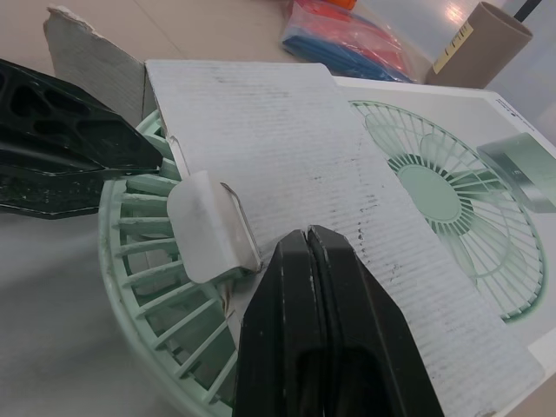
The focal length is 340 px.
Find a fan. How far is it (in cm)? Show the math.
Pixel: (467, 204)
Endpoints: (397, 107), (539, 299)
Apparent size = sqrt((539 - 397)**2 + (299 - 107)**2) = 239 px
Real size ~ 10.2 cm
Depth = focal length * real size / apparent size = 340 * 10.2 / 239 = 14.5 cm
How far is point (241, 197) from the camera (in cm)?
10.6
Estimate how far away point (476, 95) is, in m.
0.220
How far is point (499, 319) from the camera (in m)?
0.108
